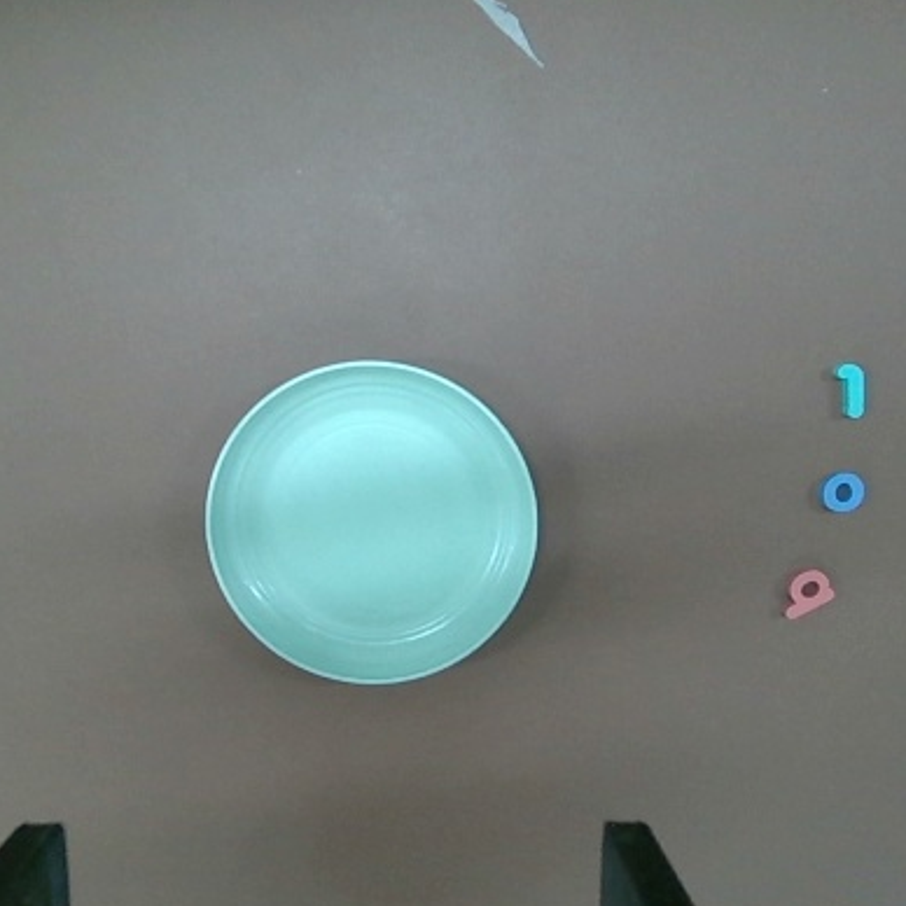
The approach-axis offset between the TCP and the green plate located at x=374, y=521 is 40.0 cm.
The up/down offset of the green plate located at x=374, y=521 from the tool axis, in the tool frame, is 1.4 cm up.
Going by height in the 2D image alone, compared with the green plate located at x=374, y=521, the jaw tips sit lower.
